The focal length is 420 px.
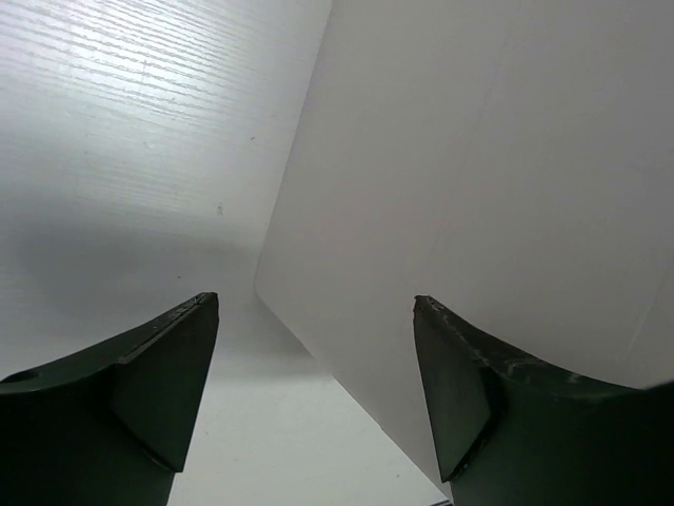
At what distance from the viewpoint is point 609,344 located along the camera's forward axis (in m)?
0.108

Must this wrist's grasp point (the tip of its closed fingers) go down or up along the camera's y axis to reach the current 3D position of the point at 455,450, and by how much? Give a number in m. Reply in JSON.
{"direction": "down", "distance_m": 0.030}

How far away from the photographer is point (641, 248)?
0.344 ft

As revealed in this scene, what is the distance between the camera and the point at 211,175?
26.7 centimetres

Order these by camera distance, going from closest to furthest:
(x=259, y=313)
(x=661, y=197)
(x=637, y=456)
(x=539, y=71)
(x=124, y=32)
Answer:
(x=637, y=456)
(x=661, y=197)
(x=539, y=71)
(x=124, y=32)
(x=259, y=313)

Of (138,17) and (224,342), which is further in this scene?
(224,342)

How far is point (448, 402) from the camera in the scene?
0.105 m

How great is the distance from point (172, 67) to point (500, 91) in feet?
0.600

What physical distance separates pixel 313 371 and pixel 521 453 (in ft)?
1.026

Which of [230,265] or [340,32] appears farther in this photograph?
[230,265]

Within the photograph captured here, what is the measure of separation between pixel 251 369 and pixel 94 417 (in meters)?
0.266

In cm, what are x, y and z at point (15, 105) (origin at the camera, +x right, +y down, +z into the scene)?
(-15.9, -7.7, 20.7)

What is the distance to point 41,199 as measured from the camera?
0.225 meters

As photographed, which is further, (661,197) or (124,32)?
(124,32)

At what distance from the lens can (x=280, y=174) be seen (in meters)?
0.291

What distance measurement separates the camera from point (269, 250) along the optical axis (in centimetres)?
29.3

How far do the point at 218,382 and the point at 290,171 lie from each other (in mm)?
170

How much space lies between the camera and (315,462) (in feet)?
1.334

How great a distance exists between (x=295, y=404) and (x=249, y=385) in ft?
0.179

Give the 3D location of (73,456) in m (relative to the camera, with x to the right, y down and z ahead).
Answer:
(-0.043, 0.034, 0.069)

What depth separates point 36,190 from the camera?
22.3 centimetres

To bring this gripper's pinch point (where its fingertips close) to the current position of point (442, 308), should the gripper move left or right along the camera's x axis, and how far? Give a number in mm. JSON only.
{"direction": "right", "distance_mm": 40}

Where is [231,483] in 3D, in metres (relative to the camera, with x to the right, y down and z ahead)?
(-0.086, 0.198, 0.360)

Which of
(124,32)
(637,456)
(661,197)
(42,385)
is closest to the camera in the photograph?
(637,456)

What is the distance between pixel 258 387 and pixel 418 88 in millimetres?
261

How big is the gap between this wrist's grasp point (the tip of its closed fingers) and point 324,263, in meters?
0.082

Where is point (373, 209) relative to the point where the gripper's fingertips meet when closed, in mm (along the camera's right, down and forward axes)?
(27, -40, 50)
